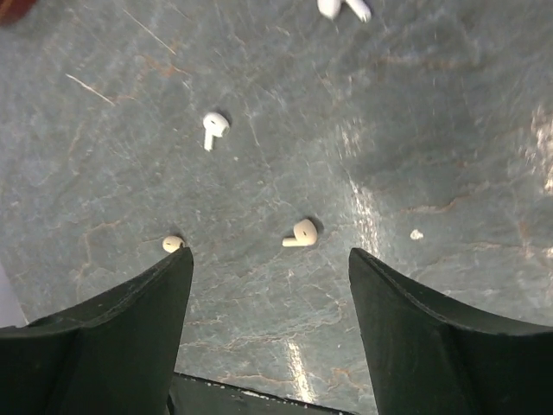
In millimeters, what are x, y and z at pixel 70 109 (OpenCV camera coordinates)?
(-206, -99, 337)

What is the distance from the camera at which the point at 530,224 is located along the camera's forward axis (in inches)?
6.87

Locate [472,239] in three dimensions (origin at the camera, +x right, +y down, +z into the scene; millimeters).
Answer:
(112, 18, 190)

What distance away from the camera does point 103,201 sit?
0.354 meters

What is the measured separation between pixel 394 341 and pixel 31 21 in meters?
0.418

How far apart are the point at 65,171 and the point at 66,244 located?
102 millimetres

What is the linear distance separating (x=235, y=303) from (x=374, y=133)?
189 millimetres

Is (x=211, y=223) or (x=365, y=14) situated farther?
(x=211, y=223)

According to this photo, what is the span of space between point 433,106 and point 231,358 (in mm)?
278

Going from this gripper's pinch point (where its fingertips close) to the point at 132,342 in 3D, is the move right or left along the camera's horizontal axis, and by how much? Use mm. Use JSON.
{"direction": "left", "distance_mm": 34}

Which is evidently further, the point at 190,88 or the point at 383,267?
the point at 190,88

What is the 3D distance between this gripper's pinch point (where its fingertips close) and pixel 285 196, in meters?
0.099

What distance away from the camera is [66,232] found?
41.1cm

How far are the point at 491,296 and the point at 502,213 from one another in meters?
0.051

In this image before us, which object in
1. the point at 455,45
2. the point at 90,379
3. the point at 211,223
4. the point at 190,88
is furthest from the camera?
the point at 211,223

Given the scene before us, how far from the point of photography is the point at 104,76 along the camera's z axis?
0.299 metres

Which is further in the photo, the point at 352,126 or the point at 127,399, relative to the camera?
the point at 352,126

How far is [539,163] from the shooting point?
16.6 cm

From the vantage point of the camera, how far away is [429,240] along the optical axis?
202 millimetres

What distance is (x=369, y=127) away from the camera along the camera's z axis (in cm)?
20.0

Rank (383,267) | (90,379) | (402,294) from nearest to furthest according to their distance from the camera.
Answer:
1. (90,379)
2. (402,294)
3. (383,267)

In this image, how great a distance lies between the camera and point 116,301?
3.47 inches

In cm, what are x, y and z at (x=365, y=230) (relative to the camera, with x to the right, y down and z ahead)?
(5.9, 1.5, 22.0)

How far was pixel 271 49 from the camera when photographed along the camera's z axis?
0.709 feet

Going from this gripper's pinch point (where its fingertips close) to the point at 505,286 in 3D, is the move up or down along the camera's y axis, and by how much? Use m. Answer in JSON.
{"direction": "down", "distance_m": 0.024}

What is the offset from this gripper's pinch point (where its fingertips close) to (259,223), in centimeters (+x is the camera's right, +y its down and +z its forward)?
(-1.0, -0.9, 11.2)

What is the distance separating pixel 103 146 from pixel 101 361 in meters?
0.304
